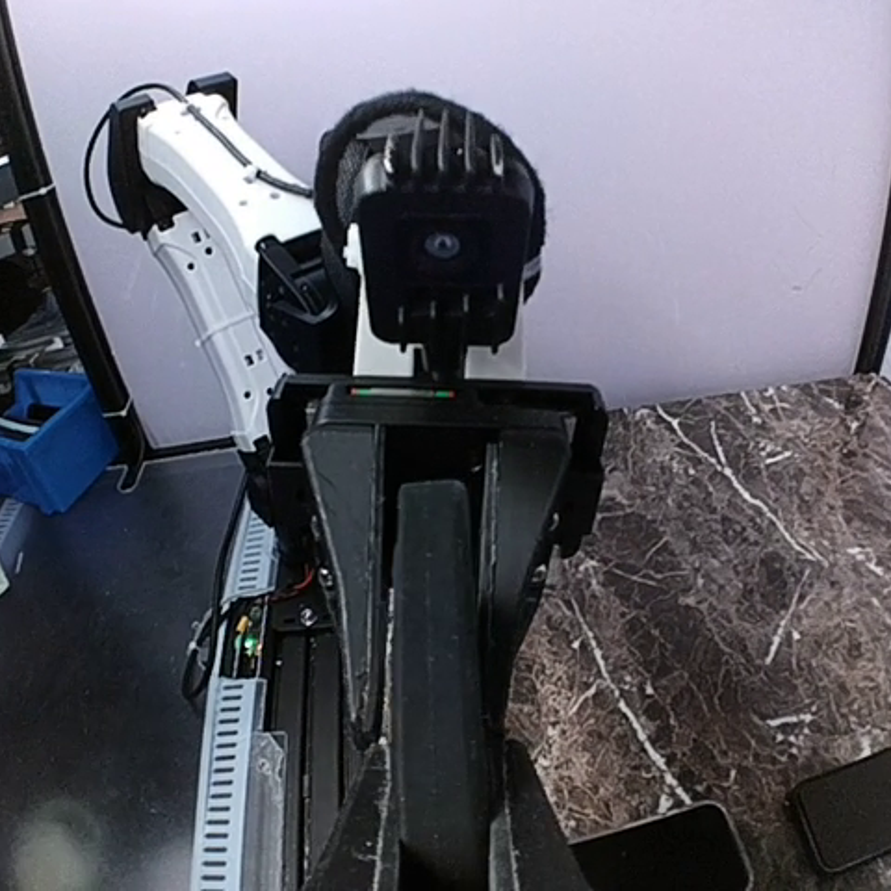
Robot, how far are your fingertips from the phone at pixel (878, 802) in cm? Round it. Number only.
42
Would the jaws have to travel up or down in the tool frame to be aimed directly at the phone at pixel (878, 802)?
down
